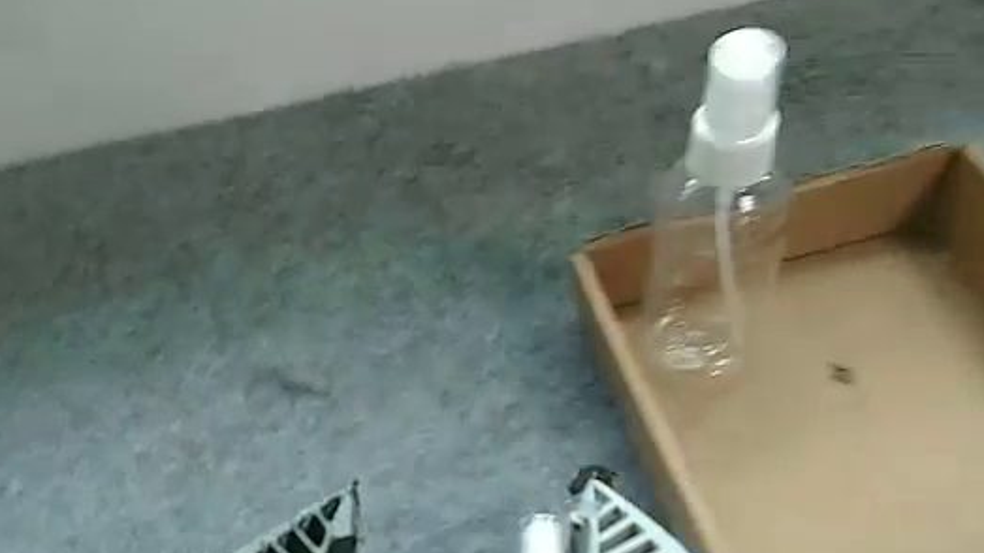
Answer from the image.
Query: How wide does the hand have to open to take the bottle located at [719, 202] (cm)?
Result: 3.9 cm.
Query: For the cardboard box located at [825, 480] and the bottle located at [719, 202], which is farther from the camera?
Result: The cardboard box.
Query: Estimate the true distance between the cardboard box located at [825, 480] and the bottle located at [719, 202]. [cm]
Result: 11.1 cm.
